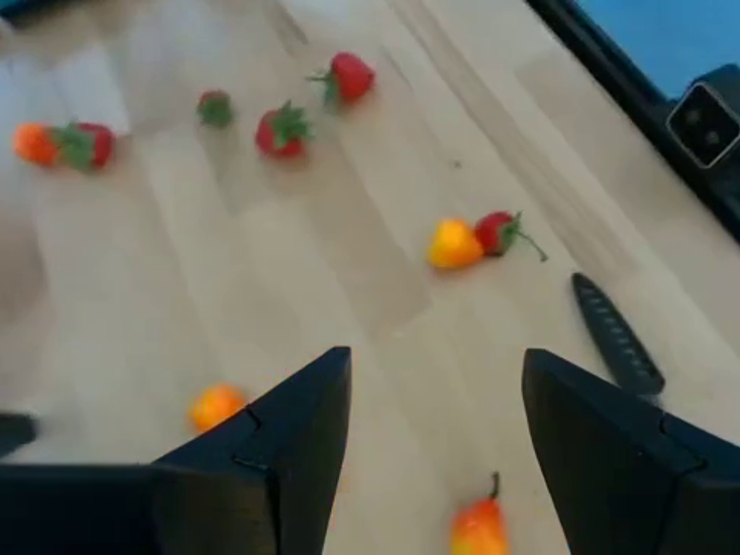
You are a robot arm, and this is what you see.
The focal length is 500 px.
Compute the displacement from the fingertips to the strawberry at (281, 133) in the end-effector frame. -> Left: 87 millimetres, then up: 35 millimetres, then forward: 268 millimetres
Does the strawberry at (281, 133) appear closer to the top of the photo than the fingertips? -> Yes
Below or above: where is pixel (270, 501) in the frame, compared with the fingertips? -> Below
